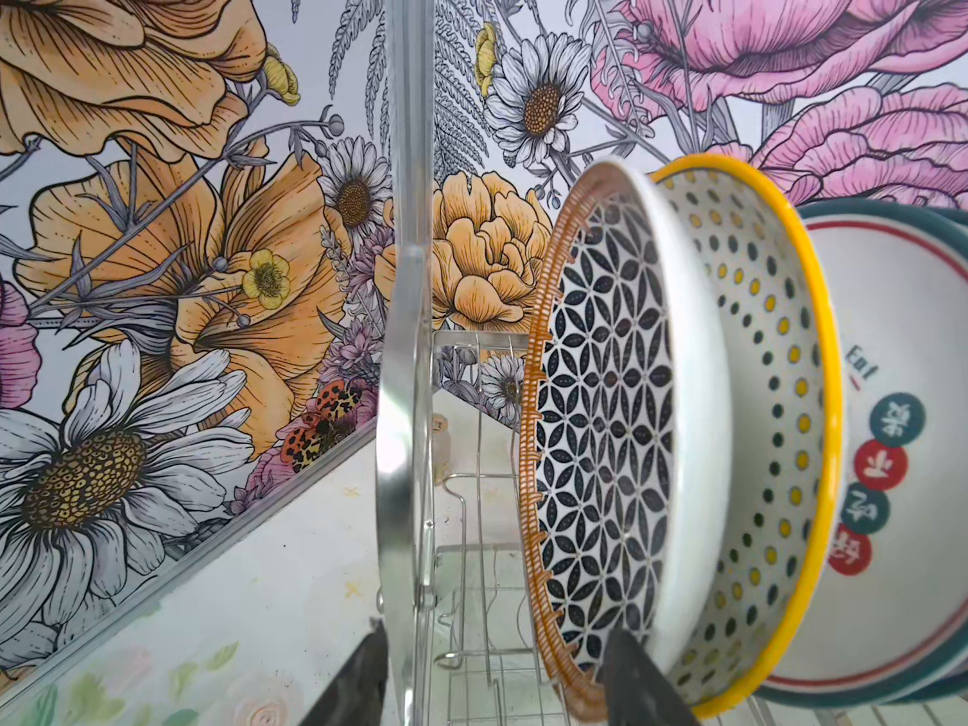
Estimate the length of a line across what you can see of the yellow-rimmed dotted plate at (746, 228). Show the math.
Real size: about 13.5 cm
Opposite edges: (744, 163), (759, 684)
Apparent size = sqrt((759 - 744)^2 + (684 - 163)^2) = 521 px
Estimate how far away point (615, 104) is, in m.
0.42
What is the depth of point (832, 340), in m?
0.10
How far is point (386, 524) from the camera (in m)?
0.13
